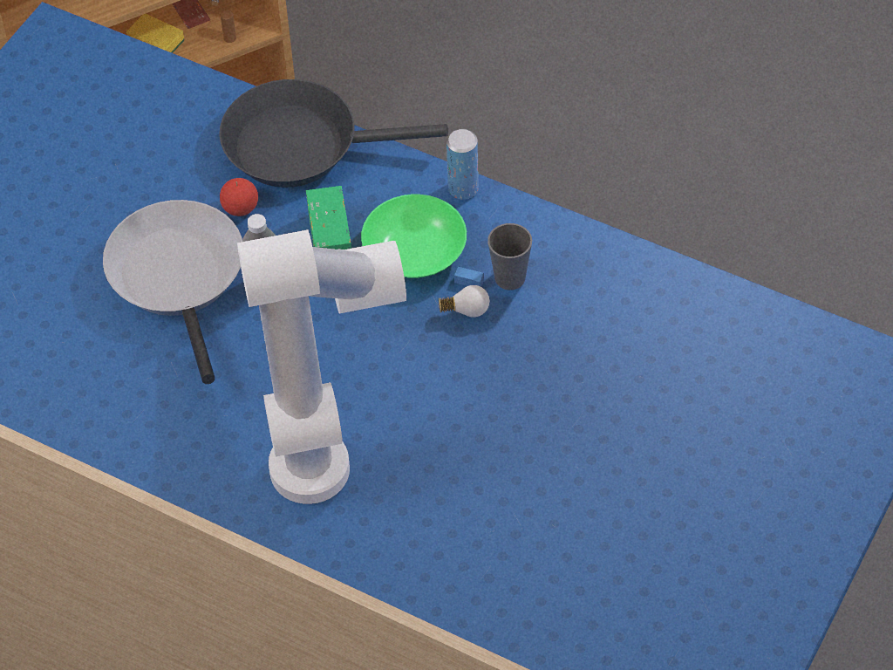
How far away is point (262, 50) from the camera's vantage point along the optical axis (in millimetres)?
5087

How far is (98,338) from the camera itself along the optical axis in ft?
12.55

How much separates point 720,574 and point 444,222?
0.81 m

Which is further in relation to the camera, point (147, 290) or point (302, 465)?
point (147, 290)

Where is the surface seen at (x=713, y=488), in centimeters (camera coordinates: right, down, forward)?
(42.5, 24.5, 362.0)

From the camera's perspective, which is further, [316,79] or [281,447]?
[316,79]

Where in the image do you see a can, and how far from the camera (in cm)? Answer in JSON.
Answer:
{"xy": [462, 164], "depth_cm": 390.0}

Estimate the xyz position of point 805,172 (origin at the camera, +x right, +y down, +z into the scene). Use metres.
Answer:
(0.820, -0.372, 5.199)

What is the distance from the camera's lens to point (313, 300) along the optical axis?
3.86 m

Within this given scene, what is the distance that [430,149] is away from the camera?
526.8cm

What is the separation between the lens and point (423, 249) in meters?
3.91

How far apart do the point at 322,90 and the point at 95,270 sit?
0.53 meters

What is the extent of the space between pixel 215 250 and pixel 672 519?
934 mm

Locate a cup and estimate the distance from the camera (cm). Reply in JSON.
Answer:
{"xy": [509, 254], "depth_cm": 386.8}

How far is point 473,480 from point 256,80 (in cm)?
171.6

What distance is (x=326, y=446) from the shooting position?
3531 millimetres

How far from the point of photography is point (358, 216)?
396.6 cm

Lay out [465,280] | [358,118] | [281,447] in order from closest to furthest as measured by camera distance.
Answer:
[281,447] < [465,280] < [358,118]

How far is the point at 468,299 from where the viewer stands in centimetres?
379.3
